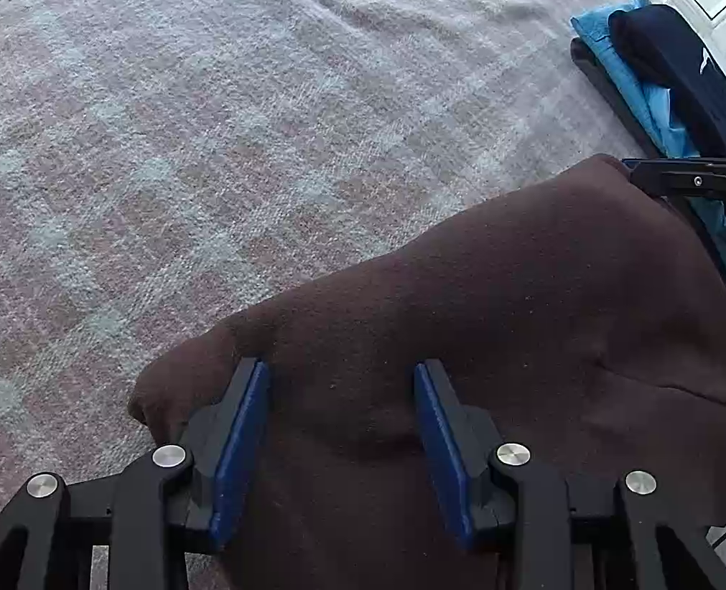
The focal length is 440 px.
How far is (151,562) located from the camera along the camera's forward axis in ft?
0.17

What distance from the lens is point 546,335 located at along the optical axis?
0.480ft

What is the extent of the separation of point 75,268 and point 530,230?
0.523 feet

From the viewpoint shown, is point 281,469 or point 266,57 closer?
point 281,469

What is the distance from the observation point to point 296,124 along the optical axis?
178 millimetres

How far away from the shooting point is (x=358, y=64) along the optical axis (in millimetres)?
200

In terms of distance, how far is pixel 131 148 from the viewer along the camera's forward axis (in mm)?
147

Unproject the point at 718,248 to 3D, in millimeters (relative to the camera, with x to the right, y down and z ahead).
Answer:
(279, -28, 261)

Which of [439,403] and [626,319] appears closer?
[439,403]

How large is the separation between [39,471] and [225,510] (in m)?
0.09

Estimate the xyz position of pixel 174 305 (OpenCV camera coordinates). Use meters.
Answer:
(-0.063, 0.004, 0.140)

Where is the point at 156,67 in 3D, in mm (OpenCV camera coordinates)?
(-91, -99, 161)

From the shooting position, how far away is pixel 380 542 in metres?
0.12

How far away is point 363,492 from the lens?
0.12 metres

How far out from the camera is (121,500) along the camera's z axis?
0.204 ft

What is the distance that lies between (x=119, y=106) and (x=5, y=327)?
0.10m

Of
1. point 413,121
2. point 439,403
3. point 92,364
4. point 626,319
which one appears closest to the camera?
point 439,403

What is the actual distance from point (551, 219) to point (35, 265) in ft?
0.61

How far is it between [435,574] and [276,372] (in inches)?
3.08

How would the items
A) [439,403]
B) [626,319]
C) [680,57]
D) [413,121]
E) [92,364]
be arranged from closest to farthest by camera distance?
[439,403] → [92,364] → [626,319] → [413,121] → [680,57]

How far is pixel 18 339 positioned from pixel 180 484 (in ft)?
0.30

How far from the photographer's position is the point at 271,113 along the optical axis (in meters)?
0.17

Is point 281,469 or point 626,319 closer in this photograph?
point 281,469
